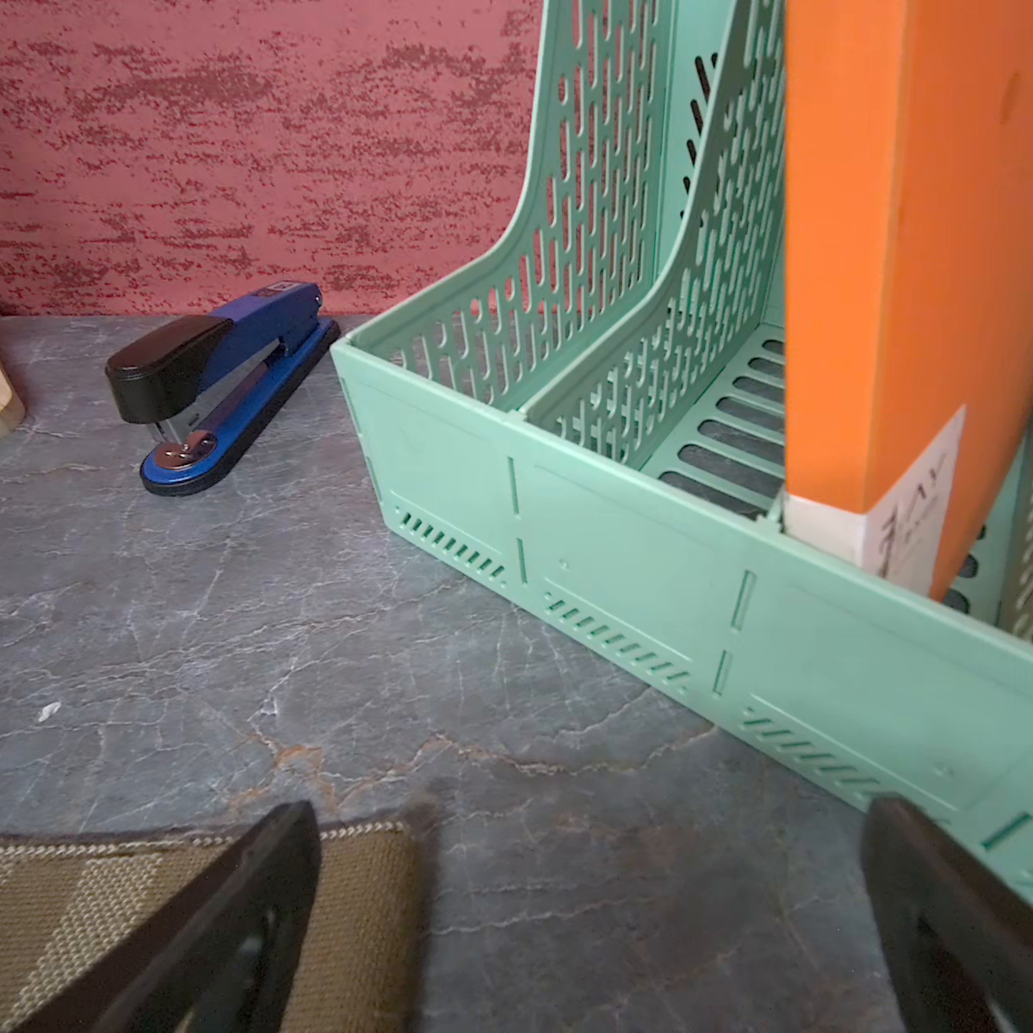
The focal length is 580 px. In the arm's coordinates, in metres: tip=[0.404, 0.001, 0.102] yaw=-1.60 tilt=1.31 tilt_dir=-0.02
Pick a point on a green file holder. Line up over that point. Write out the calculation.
Green file holder: at (658, 553)
Going straight down, the gripper lands at: (593, 982)
Error right in the image ≈ 0.020 m
Error up in the image ≈ 0.081 m
Image right, in the arm's axes = (cos(yaw), sin(yaw)) = (cos(-1.60), sin(-1.60)) = (-0.029, -1.000)
Image up, in the arm's axes = (-sin(yaw), cos(yaw)) = (1.000, -0.029)
Move = error right × image right + error up × image up = 0.020 × (-0.029, -1.000) + 0.081 × (1.000, -0.029) = (0.080, -0.022) m
New position = tip + move = (0.404, 0.001) + (0.080, -0.022) = (0.484, -0.021) m
Length of the move = √(0.080² + (-0.022)²) = 0.083 m
Lined up to begin with (within 0.02 m)? 0.083 ≥ 0.02, so no
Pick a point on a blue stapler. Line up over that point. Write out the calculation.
Blue stapler: at (224, 385)
Going straight down, the gripper lands at: (593, 982)
Error right in the image ≈ -0.197 m
Error up in the image ≈ 0.234 m
Image right, in the arm's axes = (cos(yaw), sin(yaw)) = (cos(-1.60), sin(-1.60)) = (-0.029, -1.000)
Image up, in the arm's axes = (-sin(yaw), cos(yaw)) = (1.000, -0.029)
Move = error right × image right + error up × image up = -0.197 × (-0.029, -1.000) + 0.234 × (1.000, -0.029) = (0.240, 0.190) m
New position = tip + move = (0.404, 0.001) + (0.240, 0.190) = (0.644, 0.191) m
Length of the move = √(0.240² + 0.190²) = 0.306 m
Lined up to begin with (within 0.02 m)? 0.306 ≥ 0.02, so no
